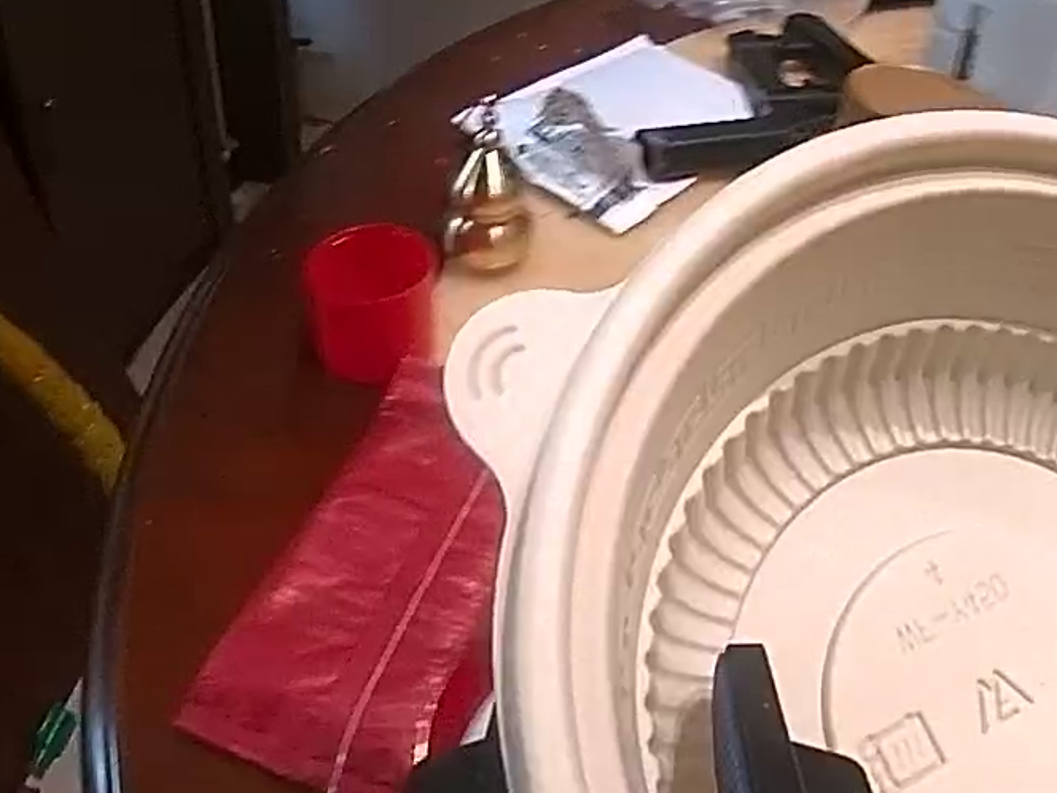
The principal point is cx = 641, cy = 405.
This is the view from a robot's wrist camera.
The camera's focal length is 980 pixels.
Q1. Assuming the axes x right, y down, z forward, what is the location of the red cup in centimeters relative to the camera?
A1. (-11.3, -5.1, 39.3)

